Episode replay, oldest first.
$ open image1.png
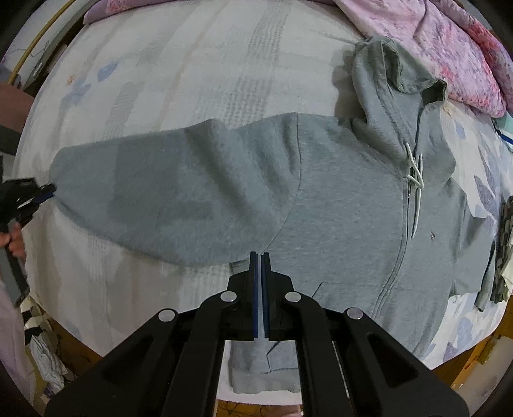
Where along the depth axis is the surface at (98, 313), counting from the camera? approximately 19.8 cm
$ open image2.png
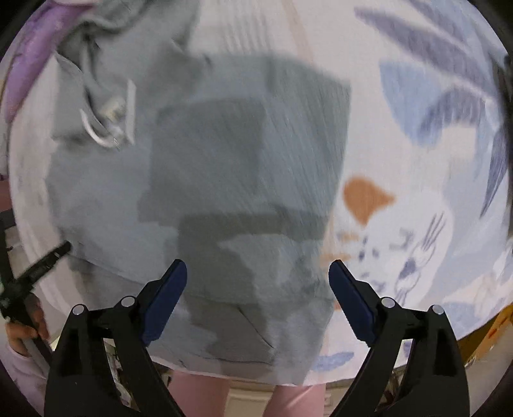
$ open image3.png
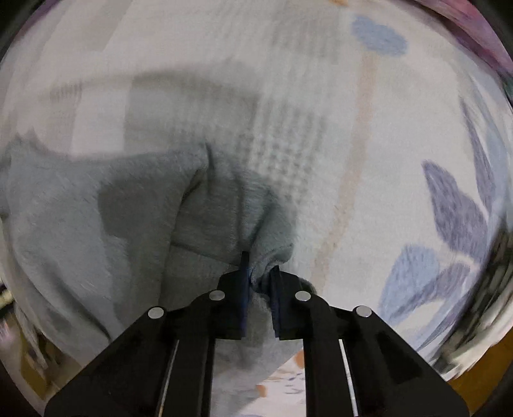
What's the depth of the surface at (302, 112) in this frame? approximately 10.9 cm
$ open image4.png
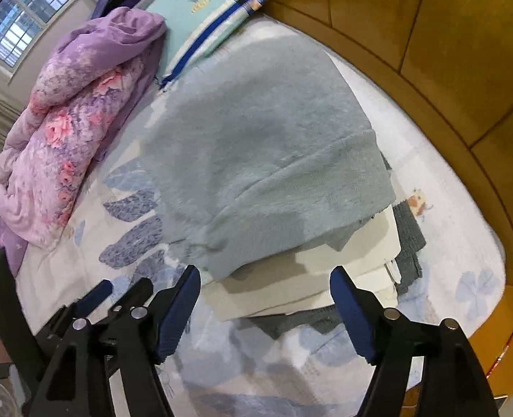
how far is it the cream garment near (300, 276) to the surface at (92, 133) approximately 55.8 cm
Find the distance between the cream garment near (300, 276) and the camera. approximately 24.8 cm
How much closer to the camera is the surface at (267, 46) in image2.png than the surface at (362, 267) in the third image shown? 2.8 cm
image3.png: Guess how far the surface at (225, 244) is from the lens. approximately 11.8 cm
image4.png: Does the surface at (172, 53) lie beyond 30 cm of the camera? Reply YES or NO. YES
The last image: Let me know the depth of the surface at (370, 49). approximately 27.1 cm
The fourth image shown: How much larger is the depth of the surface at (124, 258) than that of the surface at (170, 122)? approximately 16.0 cm
